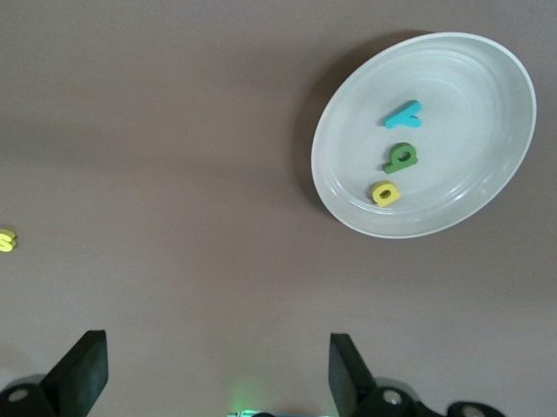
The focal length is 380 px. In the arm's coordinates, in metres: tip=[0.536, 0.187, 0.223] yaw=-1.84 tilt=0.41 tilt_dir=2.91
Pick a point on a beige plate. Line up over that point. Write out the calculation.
Beige plate: pixel (478, 65)
Spot straight below the gripper: (228, 146)
Offset right in the image ≈ 0.212 m
Offset up in the image ≈ 0.075 m
Image right, in the arm's axes = (cos(yaw), sin(yaw)) = (cos(-1.84), sin(-1.84)) = (-0.266, -0.964)
Image up, in the arm's axes = (-sin(yaw), cos(yaw)) = (0.964, -0.266)
Move = offset right × image right + offset up × image up = 0.212 × (-0.266, -0.964) + 0.075 × (0.964, -0.266) = (0.016, -0.224) m
Target = tip + move = (0.536, 0.187) + (0.016, -0.224) = (0.552, -0.037) m
Distance to move = √(0.016² + (-0.224)²) = 0.225 m
Already lined up (within 0.02 m)? 0.225 ≥ 0.02, so no
